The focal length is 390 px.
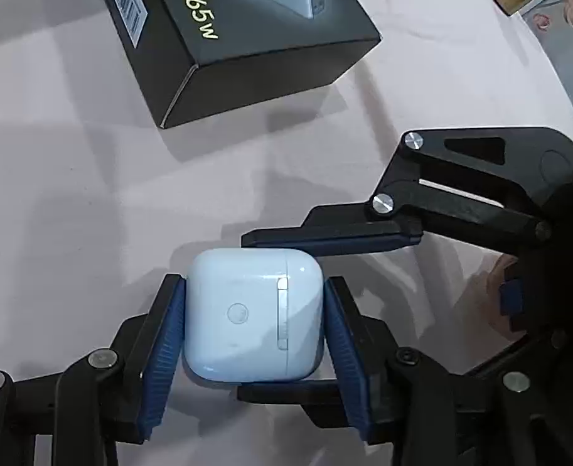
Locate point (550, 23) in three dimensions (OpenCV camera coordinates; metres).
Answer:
(1.234, -0.870, 1.241)

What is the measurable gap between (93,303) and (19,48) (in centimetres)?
10.1

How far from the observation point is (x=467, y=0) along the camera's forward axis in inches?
14.29

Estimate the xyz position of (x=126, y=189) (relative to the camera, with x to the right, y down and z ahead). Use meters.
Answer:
(-0.055, -0.014, 0.124)

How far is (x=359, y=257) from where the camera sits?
6.87 inches

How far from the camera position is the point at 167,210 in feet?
0.431

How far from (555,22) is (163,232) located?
1903 millimetres

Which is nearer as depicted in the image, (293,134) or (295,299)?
(295,299)

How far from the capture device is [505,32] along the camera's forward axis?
41.2 centimetres

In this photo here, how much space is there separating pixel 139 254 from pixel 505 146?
0.427 ft

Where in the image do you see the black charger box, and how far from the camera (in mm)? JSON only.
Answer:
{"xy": [235, 8], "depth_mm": 112}

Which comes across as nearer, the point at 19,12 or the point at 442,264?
the point at 19,12

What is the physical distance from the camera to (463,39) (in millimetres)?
310

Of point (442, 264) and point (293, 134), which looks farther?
point (442, 264)

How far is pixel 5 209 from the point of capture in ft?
0.328

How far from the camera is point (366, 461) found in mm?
152

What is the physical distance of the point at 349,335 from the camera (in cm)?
9.3

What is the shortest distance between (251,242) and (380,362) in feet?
0.189
